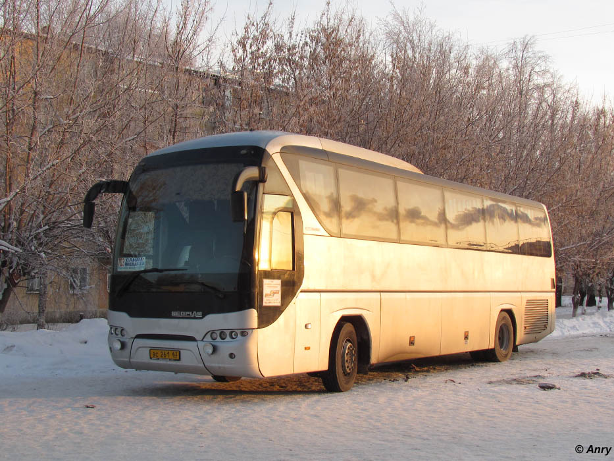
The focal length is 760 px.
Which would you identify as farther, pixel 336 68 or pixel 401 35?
pixel 401 35

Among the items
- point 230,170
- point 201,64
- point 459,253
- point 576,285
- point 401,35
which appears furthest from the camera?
point 576,285

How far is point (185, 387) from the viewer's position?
11768 mm

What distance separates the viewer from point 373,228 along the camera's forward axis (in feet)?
39.8

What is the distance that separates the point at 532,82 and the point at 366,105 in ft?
36.3

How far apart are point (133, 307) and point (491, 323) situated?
837 centimetres

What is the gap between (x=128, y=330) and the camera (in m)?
10.4

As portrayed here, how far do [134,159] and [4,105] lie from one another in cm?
335

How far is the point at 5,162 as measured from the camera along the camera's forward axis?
15883 millimetres

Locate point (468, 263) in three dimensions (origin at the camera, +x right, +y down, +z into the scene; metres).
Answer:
(3.22, 0.66, 15.05)

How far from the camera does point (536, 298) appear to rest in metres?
18.2

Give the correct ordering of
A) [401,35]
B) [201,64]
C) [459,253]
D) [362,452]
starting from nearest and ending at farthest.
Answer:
[362,452]
[459,253]
[201,64]
[401,35]

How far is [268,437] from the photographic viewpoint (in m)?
7.50

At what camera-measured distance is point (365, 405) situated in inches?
385

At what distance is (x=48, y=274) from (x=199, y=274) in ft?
29.4

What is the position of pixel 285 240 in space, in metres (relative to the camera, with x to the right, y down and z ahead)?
(-0.29, 0.13, 10.29)

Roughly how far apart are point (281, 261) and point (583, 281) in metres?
32.4

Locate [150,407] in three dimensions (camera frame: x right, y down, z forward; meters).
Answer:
(-1.95, 2.20, 9.42)

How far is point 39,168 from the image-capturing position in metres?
15.0

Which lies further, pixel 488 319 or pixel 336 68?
pixel 336 68

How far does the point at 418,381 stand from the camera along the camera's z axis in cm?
1276

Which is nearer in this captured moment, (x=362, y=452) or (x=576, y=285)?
(x=362, y=452)

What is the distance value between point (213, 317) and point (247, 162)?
2116mm
